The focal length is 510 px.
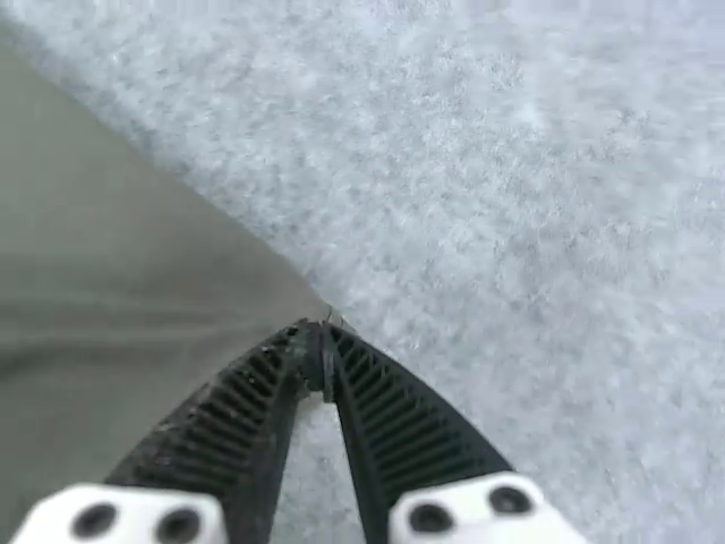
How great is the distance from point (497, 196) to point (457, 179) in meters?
0.021

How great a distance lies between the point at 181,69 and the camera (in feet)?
0.625

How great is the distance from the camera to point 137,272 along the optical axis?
0.192m

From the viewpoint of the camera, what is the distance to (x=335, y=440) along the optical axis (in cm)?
22.6

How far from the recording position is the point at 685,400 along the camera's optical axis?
27.3 cm

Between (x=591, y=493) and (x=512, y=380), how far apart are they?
8.1 centimetres

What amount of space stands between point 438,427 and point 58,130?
169mm

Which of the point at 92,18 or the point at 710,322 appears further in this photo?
the point at 710,322

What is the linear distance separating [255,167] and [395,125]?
60mm

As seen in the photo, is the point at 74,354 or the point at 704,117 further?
the point at 704,117

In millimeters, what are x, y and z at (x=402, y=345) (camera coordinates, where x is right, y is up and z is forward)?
(21, -36, 228)

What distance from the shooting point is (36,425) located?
187mm

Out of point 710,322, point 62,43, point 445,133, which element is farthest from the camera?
point 710,322

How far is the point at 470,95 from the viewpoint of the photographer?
0.721 ft

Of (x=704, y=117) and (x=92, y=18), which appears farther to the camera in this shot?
(x=704, y=117)

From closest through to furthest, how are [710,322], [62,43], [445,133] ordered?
[62,43], [445,133], [710,322]

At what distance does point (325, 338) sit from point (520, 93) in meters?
0.158

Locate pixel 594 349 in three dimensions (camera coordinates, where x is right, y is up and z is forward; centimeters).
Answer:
(11.7, -4.2, 25.4)

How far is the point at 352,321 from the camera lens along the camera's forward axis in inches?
8.68

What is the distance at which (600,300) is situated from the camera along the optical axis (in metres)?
0.251

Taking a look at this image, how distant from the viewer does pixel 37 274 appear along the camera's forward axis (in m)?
0.183

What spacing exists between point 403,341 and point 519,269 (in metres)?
0.064

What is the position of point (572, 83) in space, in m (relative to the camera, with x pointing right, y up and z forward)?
(0.097, 0.081, 0.231)
